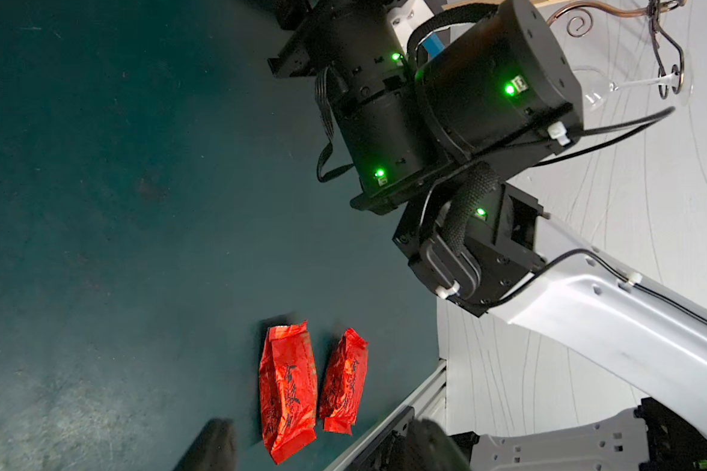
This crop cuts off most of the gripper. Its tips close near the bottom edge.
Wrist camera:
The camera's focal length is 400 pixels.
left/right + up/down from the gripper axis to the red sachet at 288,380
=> In the end effector's frame, pointing the fingers straight at the red sachet at 288,380 calls for a shift of 0.029 m left and 0.178 m down.
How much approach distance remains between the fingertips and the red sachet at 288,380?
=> The remaining forward travel before the fingers are even with the red sachet at 288,380 is 0.178 m.
